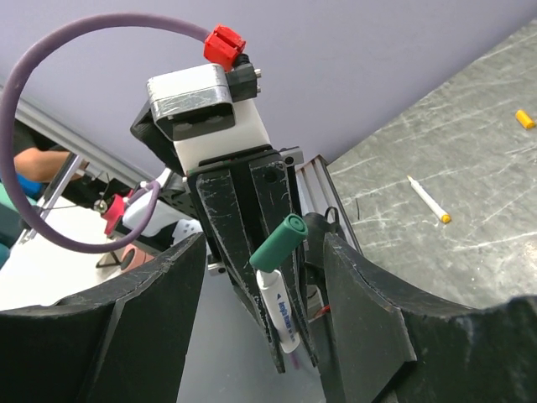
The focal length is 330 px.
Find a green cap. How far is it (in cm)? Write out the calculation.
Location: (289, 234)
Opposite edges: (269, 235), (289, 253)
Size in pixels = √((289 − 269)² + (253 − 235)²) = 27 px
Actual size ≈ 1.2 cm
Depth = focal length × actual size / size in pixels = 330 × 1.2 / 27 = 14.7 cm
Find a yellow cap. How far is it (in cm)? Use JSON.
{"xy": [523, 117], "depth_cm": 46.7}
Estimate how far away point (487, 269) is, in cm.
40.3
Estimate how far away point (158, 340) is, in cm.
9.1
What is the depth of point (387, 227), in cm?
52.9
